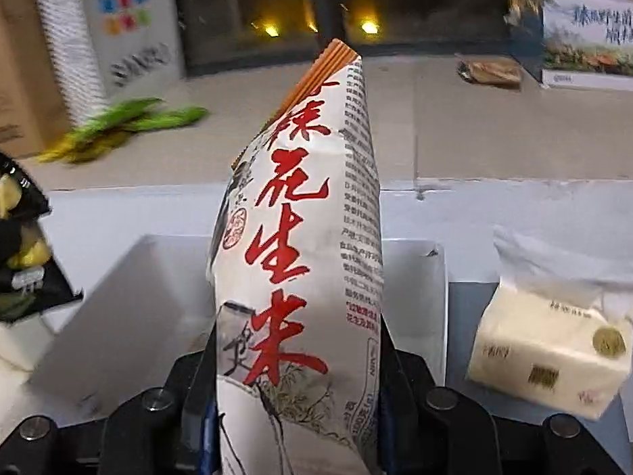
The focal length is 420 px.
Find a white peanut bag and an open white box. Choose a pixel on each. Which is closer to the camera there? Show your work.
White peanut bag: pixel (303, 321), depth ≈ 8.3 cm
Open white box: pixel (100, 328), depth ≈ 33.1 cm
Compare the depths: 8.3 < 33.1
Answer: white peanut bag
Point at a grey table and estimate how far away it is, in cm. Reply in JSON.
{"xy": [492, 396], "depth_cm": 30.2}
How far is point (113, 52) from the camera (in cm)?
72.8
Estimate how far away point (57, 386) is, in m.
0.27
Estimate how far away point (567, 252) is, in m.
0.23
